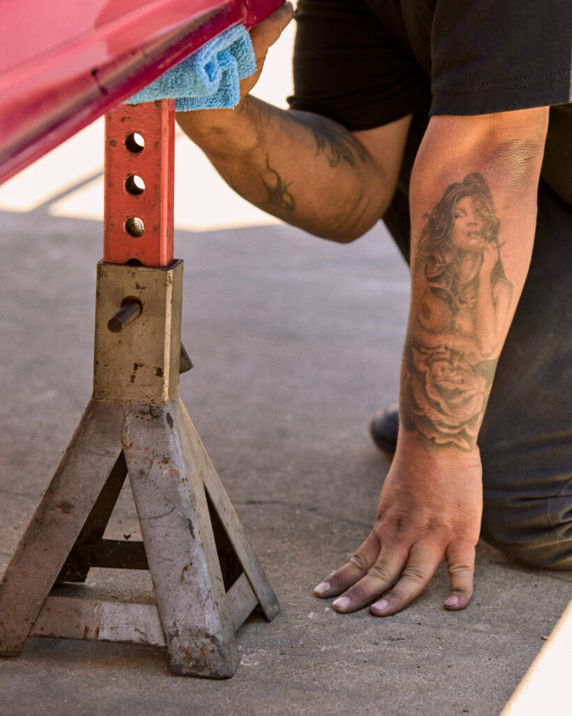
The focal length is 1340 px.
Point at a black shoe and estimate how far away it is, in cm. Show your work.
Pixel: (385, 428)
Edge pixels: (385, 452), (386, 407)
Apparent span = √((386 - 385)² + (452 - 407)²) = 45 px
Real span ≈ 6.5 cm
Depth = focal length · real span / apparent span = 1340 · 6.5 / 45 = 193.6 cm
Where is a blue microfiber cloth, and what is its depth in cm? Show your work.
Pixel: (207, 73)
Edge pixels: (128, 103), (252, 49)
Apparent span = √((252 - 128)² + (103 - 49)²) = 135 px
Real span ≈ 12.9 cm
Depth = focal length · real span / apparent span = 1340 · 12.9 / 135 = 128.0 cm
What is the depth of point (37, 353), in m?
2.343
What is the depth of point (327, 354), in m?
2.411
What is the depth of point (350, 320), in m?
2.616
